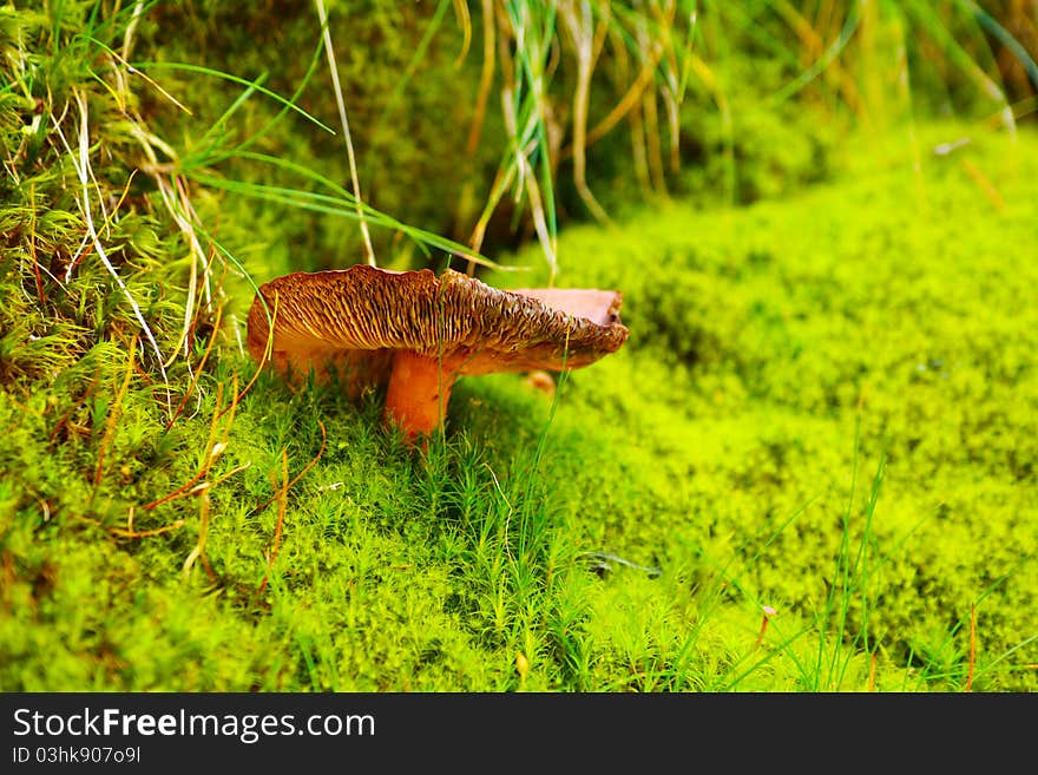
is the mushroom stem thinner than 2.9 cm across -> yes
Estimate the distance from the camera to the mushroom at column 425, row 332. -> 24.6 cm
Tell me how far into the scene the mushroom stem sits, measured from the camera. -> 26.7 cm
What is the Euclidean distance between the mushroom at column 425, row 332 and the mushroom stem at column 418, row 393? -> 2.5 cm
